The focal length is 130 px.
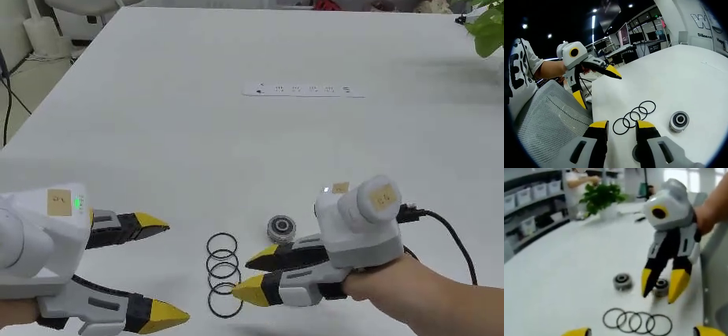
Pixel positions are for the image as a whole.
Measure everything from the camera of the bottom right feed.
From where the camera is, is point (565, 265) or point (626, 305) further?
point (565, 265)

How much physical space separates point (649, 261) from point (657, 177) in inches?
210.31

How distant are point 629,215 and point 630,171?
186.00 inches

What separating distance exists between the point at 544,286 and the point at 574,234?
1.613 ft

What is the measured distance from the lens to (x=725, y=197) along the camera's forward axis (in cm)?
19.6

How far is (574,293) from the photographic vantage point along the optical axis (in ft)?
0.929

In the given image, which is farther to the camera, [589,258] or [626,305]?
[589,258]

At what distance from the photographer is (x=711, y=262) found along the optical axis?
0.287 m

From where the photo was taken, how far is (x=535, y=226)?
6.718 ft

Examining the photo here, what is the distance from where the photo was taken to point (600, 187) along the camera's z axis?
0.829m

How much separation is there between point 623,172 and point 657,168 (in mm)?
1412

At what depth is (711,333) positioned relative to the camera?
2.48 inches

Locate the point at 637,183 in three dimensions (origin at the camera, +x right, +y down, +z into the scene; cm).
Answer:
(70.7, -278.9, 459.3)

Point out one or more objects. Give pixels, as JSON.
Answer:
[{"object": "rings", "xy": [637, 322]}]

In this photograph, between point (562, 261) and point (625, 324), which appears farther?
point (562, 261)

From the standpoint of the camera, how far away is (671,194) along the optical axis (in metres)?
0.174

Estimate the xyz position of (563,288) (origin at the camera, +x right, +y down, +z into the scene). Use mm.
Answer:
(-144, 89, 310)

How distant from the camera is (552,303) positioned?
265 millimetres
